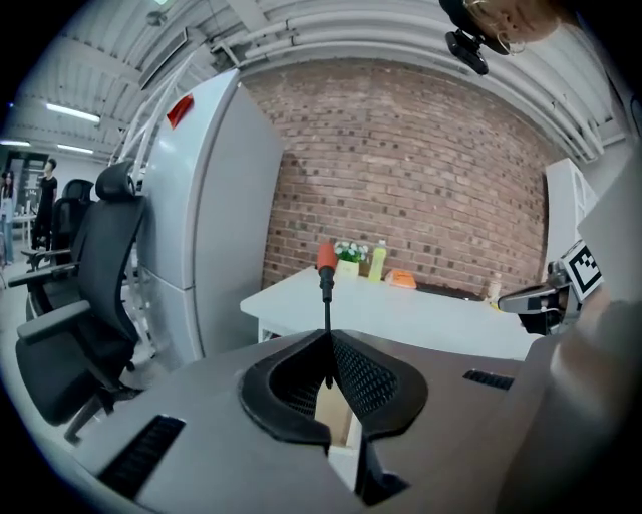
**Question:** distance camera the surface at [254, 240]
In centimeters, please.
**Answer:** 78.2 centimeters

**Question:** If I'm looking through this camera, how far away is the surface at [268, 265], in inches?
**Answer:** 39.1 inches

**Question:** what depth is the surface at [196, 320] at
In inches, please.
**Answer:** 18.3 inches

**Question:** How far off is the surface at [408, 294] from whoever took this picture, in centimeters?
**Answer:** 64.2 centimeters

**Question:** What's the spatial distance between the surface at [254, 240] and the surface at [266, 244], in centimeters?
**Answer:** 19.9 centimeters

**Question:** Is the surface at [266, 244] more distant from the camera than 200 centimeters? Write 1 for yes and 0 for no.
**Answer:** 0

